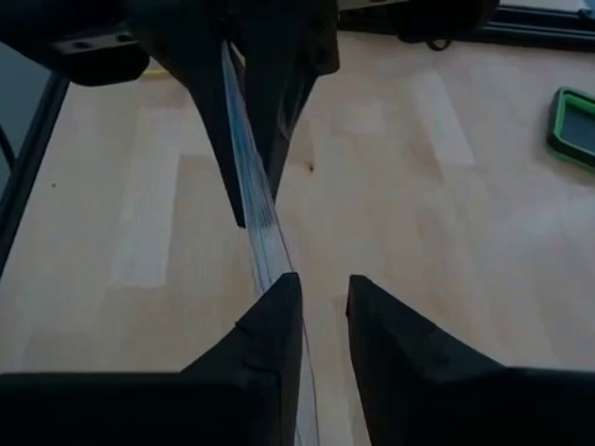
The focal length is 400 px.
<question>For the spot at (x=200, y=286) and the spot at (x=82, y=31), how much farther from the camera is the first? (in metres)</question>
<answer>Approximately 0.154 m.</answer>
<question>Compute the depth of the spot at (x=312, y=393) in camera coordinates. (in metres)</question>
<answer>Close to 0.274 m.</answer>
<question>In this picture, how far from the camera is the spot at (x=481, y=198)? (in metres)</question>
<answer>Estimated at 0.399 m.</answer>
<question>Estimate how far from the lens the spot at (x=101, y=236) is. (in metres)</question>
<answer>Its depth is about 0.313 m.</answer>
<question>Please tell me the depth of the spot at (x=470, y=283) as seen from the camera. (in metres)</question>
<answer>0.344 m or so.</answer>
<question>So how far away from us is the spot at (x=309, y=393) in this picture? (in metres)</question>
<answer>Close to 0.274 m.</answer>
